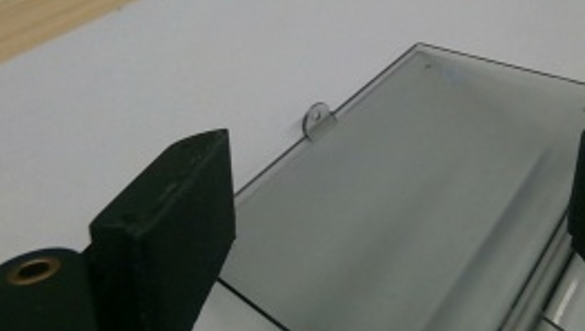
* **the spot at pixel (132, 141) distance to camera:** 25 centimetres
* **distance from camera to the spot at pixel (457, 243):** 21 centimetres
* **lens-to-spot at pixel (30, 41) distance:** 32 centimetres
* **straight-line distance the spot at pixel (457, 243) to the spot at pixel (190, 23):** 20 centimetres
* **the spot at pixel (190, 23) distance from lens:** 30 centimetres
* **nearest to cam (the spot at pixel (410, 61)|the spot at pixel (568, 292)):** the spot at pixel (568, 292)
